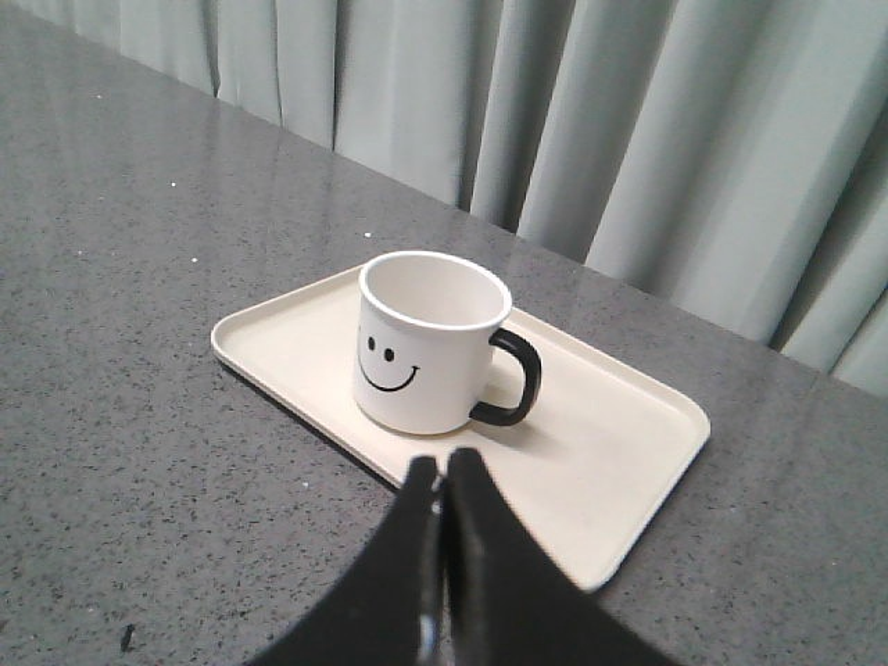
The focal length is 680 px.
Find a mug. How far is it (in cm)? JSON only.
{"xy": [423, 340], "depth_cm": 38.0}
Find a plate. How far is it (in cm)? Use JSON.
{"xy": [611, 486], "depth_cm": 42.2}
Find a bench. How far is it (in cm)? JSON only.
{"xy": [126, 418], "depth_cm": 40.2}
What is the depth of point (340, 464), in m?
0.40
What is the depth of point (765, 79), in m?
0.57
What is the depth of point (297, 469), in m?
0.39
